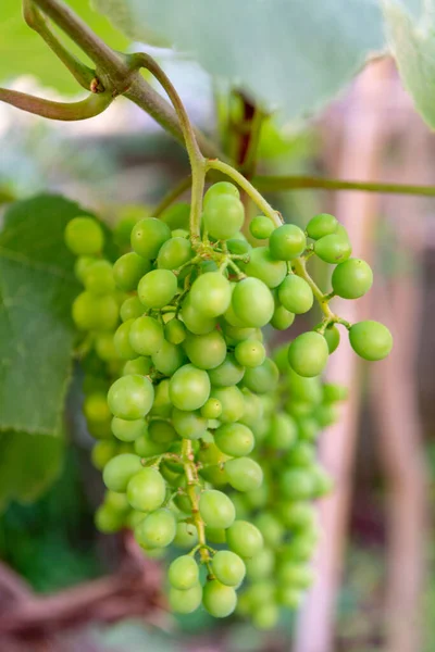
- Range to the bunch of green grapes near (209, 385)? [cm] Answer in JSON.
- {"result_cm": 32.4}
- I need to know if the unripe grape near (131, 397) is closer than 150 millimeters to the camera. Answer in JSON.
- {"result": false}
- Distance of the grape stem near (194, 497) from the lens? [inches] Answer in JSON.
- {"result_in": 13.4}
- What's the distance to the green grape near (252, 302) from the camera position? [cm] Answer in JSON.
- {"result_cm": 30.1}
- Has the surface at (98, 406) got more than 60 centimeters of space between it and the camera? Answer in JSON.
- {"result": false}
